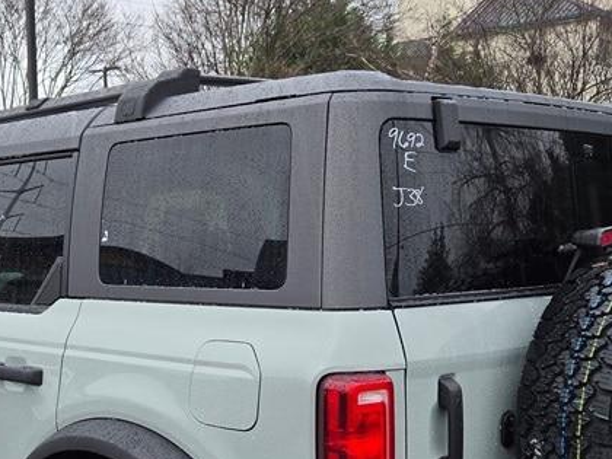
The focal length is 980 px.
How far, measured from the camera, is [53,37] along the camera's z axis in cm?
3086

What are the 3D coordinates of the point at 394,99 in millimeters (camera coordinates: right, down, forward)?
(211, -310, 2490)

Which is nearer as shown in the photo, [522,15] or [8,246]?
[8,246]

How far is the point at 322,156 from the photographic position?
7.90 feet

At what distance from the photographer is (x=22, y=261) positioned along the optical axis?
3132 millimetres

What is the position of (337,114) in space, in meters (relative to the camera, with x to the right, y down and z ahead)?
(0.07, -0.27, 2.43)

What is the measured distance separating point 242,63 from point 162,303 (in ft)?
66.3

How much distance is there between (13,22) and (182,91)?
98.0ft

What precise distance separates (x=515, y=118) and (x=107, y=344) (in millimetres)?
1305

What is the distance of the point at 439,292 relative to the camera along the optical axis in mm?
2510

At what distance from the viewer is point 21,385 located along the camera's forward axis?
2900 millimetres

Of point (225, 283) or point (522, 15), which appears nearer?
point (225, 283)

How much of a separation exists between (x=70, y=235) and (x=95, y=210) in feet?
0.42

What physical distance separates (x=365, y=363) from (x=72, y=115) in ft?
4.88

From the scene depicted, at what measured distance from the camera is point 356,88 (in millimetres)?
2451

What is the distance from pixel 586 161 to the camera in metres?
3.13

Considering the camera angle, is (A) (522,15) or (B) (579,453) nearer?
(B) (579,453)

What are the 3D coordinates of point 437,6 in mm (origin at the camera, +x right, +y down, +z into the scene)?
(4061, -6889, 32518)

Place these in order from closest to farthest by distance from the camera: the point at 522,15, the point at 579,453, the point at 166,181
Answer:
the point at 579,453, the point at 166,181, the point at 522,15

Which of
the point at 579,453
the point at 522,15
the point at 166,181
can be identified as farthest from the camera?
the point at 522,15

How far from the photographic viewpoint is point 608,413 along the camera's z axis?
2.32m

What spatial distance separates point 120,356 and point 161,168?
545 mm

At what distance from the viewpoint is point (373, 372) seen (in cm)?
223
